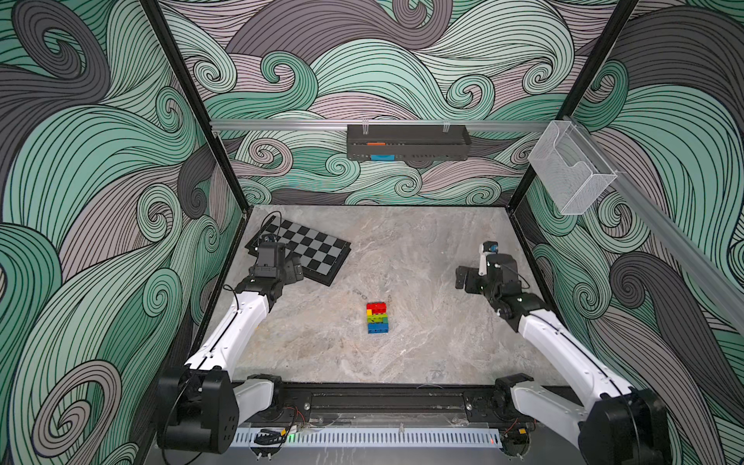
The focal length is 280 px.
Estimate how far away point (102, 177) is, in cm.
60.0
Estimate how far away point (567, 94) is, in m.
0.897
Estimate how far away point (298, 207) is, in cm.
123.2
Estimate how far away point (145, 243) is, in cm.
71.3
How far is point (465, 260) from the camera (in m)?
1.058
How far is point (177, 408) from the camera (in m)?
0.396
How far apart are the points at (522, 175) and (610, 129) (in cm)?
37.2
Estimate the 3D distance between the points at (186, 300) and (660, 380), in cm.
126.9
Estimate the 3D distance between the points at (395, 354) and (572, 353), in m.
0.479
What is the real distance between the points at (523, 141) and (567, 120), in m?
0.149
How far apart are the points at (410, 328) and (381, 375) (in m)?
0.167
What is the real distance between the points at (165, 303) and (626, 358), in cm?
124.7
